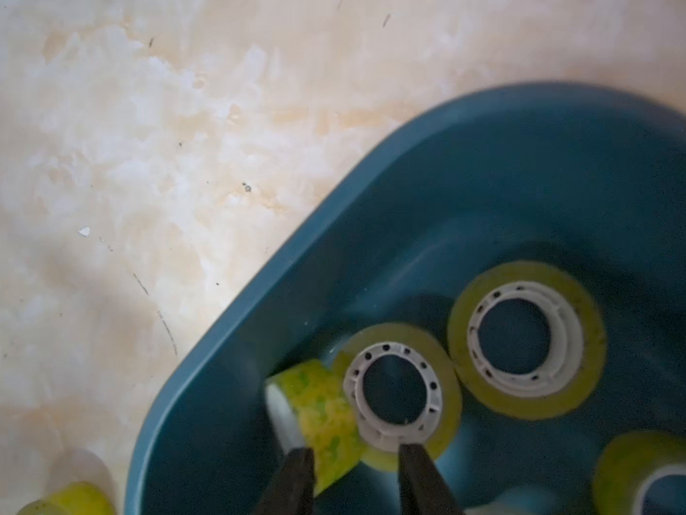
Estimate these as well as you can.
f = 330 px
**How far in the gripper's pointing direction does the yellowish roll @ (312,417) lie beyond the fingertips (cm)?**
About 1.6 cm along the axis.

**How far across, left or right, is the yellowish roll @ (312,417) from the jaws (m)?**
It's 0.013 m left.

